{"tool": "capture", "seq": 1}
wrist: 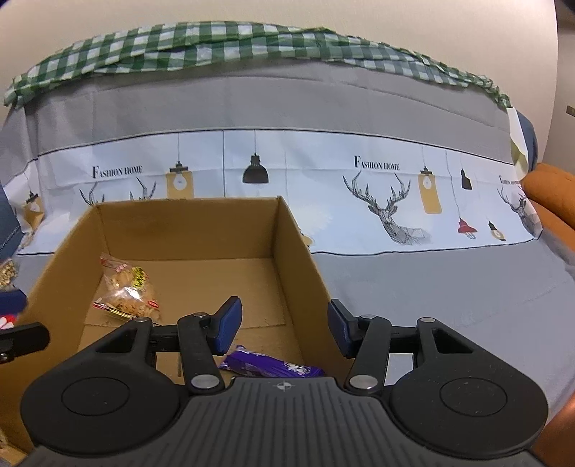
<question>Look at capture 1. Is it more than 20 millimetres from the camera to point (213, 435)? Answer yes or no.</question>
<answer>Yes.</answer>
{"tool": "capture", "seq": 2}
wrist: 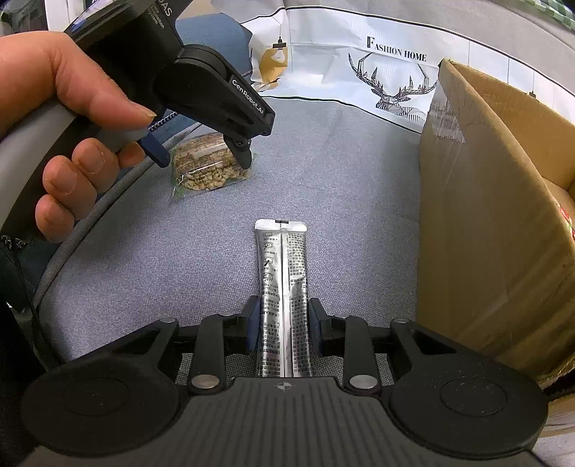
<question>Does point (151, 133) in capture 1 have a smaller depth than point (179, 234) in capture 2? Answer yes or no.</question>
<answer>No.</answer>
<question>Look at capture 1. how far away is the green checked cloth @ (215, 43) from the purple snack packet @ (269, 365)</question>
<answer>613 millimetres.</answer>
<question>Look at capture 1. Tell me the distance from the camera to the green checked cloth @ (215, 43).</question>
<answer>460 millimetres.</answer>
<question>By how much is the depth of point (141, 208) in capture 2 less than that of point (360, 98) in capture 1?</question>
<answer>337 millimetres.</answer>
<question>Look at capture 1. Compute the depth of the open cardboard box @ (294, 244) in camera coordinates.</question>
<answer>307 millimetres.</answer>
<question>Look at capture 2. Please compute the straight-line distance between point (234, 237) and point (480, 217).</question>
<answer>172 millimetres.</answer>
